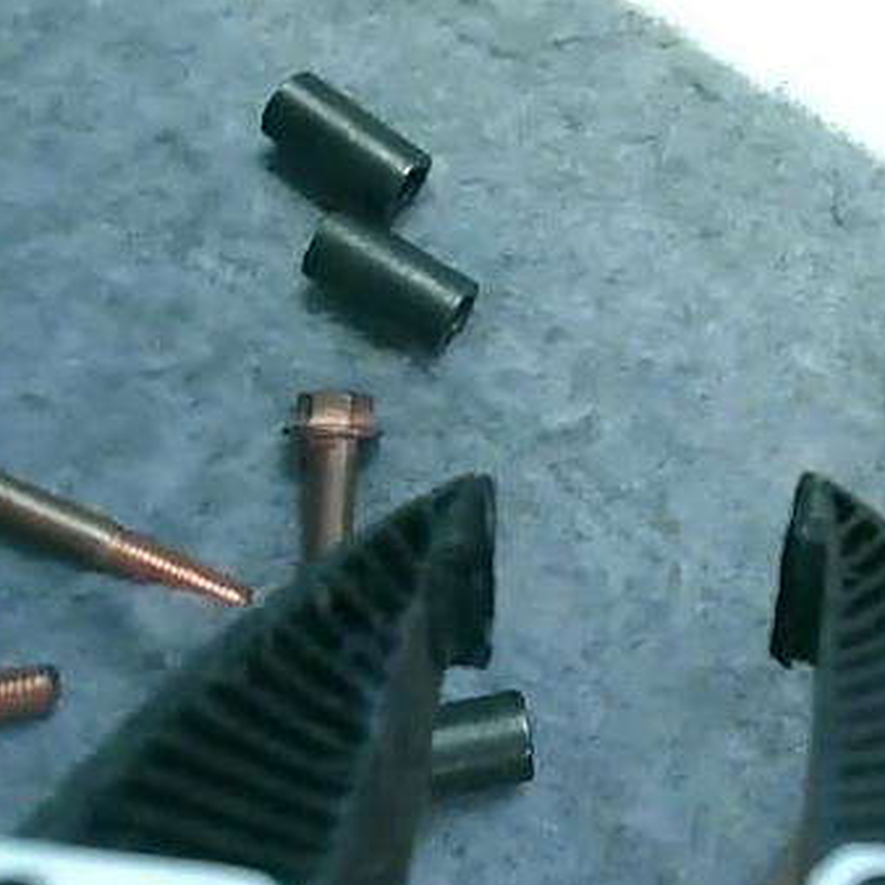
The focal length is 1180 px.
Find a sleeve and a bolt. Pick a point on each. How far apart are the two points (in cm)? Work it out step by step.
Sleeve: at (477, 739), depth: about 22.8 cm
Bolt: at (331, 462), depth: about 24.1 cm
Gap in the image plane: about 6.0 cm
Depth gap = 24.1 - 22.8 = 1.3 cm
Straight-line distance = sqrt(gap in the image plane^2 + depth gap^2) = sqrt(6.0^2 + 1.3^2) = 6.1 cm
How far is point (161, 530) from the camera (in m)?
0.246
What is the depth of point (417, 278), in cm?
24.8
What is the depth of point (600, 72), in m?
0.279
